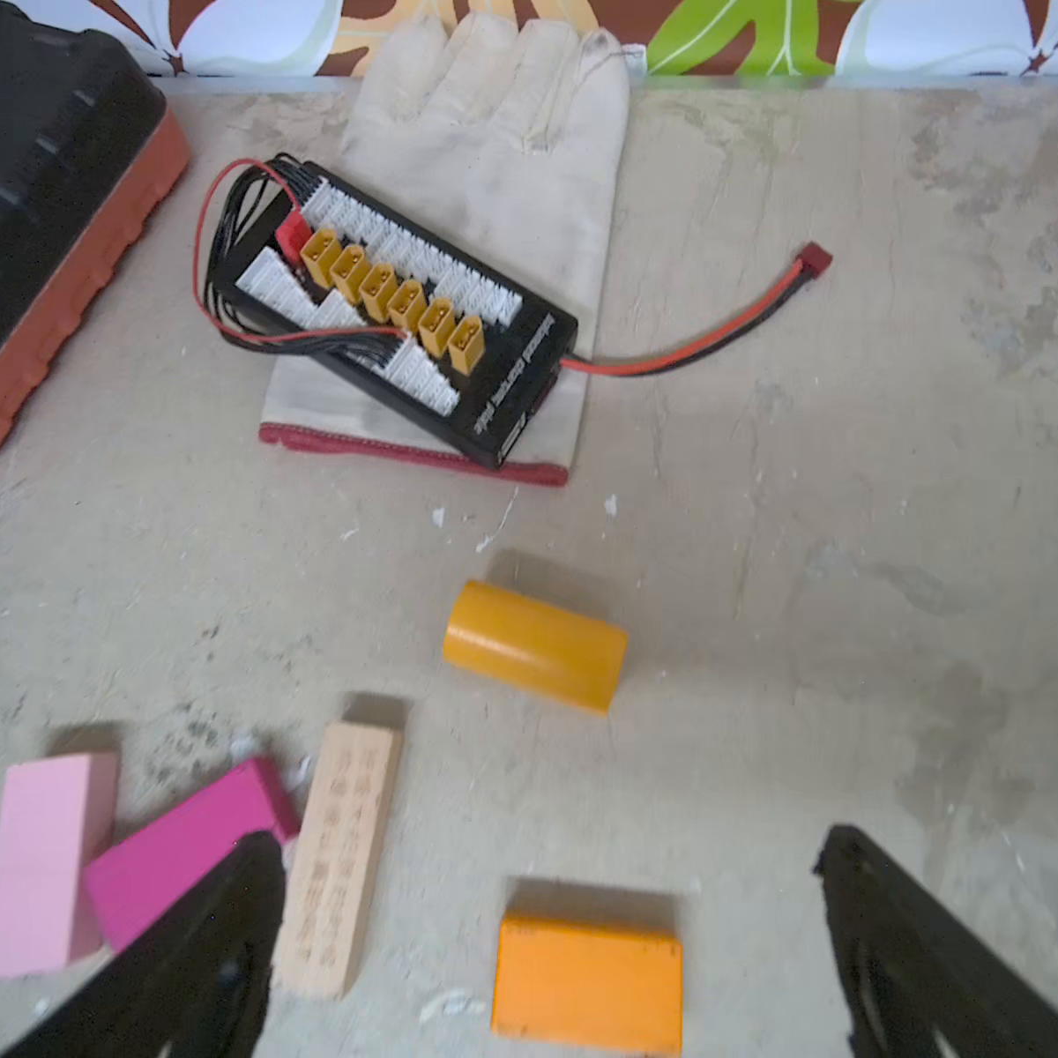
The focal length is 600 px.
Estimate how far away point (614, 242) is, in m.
0.29
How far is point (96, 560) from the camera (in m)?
0.24
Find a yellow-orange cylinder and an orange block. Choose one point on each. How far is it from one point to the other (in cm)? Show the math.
Yellow-orange cylinder: pixel (532, 646), depth: about 20.1 cm
Orange block: pixel (587, 984), depth: about 18.4 cm
Gap across the image: about 9.6 cm
Depth gap = 20.1 - 18.4 = 1.7 cm
Distance = sqrt(gap across the image^2 + depth gap^2) = sqrt(9.6^2 + 1.7^2) = 9.7 cm
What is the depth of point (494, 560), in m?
0.24
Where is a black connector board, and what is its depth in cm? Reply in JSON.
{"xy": [400, 311], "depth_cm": 23.8}
